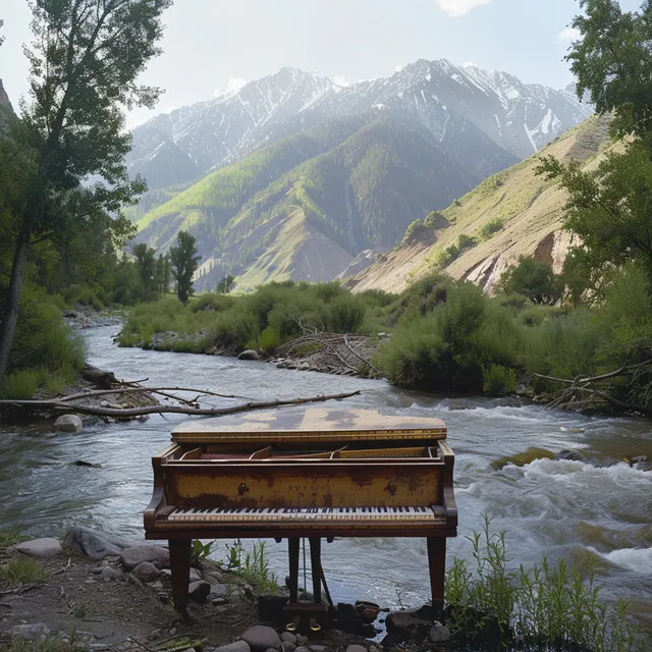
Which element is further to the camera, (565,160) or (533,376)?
(565,160)

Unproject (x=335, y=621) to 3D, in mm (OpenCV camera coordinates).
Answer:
(63, 1920, 4219)

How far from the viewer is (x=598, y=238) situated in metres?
13.1

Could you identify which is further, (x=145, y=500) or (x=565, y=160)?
(x=565, y=160)

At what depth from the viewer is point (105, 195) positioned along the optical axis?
1452 centimetres

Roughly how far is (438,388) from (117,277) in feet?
164

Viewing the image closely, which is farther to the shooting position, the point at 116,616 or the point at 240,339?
the point at 240,339

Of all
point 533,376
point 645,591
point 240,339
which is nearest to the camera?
point 645,591

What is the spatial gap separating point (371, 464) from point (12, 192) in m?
12.1

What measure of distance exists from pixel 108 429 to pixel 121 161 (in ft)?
22.0

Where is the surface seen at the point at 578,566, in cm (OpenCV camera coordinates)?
(208, 199, 536)

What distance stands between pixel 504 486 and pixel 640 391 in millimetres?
5970

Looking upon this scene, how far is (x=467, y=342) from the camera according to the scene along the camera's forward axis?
52.1ft

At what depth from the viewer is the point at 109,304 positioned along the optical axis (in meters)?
57.8

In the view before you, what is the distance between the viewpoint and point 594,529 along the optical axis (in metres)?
6.28

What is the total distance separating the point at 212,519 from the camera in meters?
3.66

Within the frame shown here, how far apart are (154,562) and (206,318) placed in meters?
30.0

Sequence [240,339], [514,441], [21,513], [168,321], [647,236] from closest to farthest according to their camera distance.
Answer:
[21,513]
[514,441]
[647,236]
[240,339]
[168,321]

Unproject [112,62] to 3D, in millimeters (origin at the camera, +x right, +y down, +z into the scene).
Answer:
(-4866, -6004, 14828)

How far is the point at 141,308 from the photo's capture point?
130 ft

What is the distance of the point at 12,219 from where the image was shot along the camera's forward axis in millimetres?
13516

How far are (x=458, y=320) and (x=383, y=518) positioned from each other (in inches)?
513

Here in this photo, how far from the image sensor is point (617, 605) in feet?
15.2
